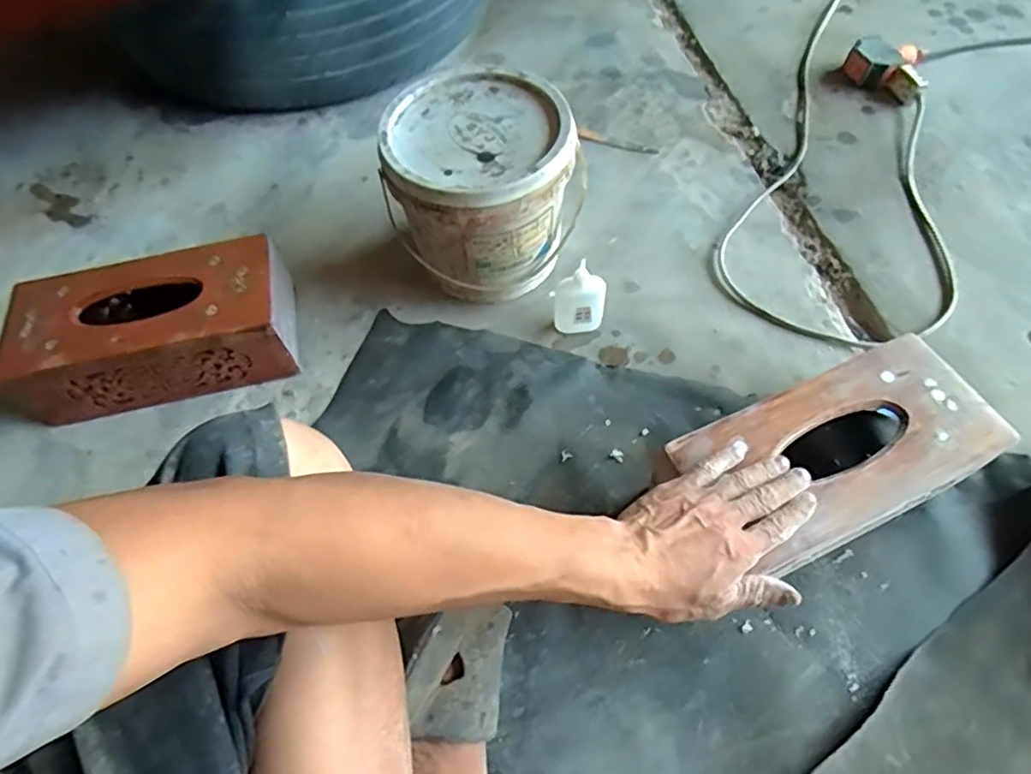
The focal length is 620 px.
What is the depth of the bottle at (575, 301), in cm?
65.4
